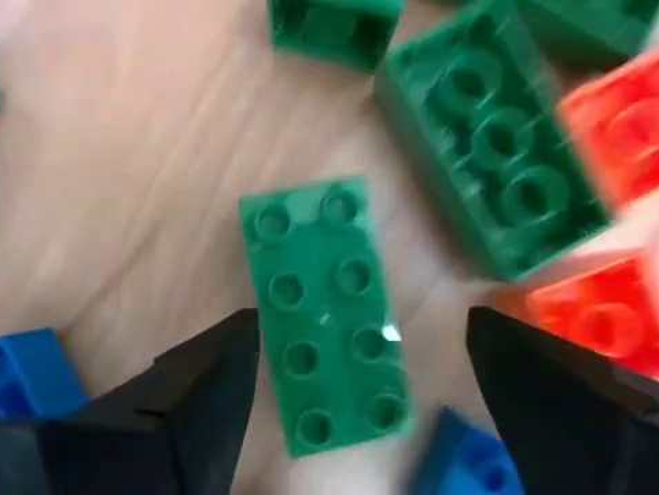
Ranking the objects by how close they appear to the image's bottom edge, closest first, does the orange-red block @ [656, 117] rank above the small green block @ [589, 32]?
yes
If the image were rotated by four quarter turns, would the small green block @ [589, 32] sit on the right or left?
right
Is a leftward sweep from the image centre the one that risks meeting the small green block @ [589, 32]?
no
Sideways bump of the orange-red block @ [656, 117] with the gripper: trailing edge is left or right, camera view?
left
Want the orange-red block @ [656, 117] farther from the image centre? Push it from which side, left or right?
left
